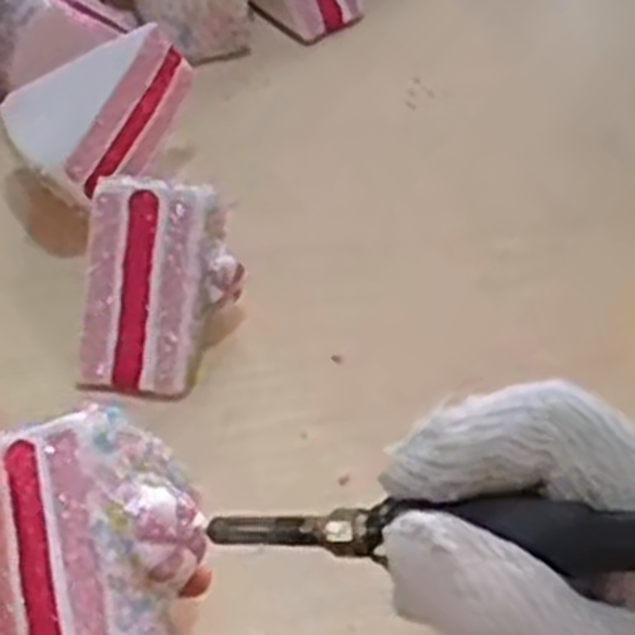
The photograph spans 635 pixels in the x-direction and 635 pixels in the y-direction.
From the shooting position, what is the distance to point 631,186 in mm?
557

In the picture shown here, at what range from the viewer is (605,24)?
0.649 meters

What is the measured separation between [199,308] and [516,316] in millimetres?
150

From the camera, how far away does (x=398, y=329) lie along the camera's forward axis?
0.503 m

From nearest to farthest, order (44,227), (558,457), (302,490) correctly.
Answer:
(558,457)
(302,490)
(44,227)

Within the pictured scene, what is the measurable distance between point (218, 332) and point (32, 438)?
171 millimetres

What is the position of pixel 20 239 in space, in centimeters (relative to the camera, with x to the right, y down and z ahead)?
(-14.2, -3.7, 51.6)

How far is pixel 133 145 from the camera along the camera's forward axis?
502mm

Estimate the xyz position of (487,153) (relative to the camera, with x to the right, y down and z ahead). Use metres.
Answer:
(0.087, -0.085, 0.574)

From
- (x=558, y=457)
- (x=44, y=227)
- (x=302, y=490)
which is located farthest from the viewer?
(x=44, y=227)

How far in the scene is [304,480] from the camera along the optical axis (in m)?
0.454

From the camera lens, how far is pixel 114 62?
49.8 cm

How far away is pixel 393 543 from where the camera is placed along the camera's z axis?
0.273m

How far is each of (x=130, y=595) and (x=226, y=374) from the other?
0.174m

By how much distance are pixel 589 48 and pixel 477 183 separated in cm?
13.0

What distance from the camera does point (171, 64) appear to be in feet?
1.670

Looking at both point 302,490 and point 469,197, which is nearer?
point 302,490

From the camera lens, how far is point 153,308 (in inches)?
18.07

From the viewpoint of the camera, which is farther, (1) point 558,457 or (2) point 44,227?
(2) point 44,227

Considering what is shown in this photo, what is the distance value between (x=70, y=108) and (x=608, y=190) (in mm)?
265

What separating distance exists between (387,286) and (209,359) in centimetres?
9.3

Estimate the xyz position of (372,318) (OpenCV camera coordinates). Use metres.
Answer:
(0.024, 0.000, 0.504)

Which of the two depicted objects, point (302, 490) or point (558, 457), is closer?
point (558, 457)
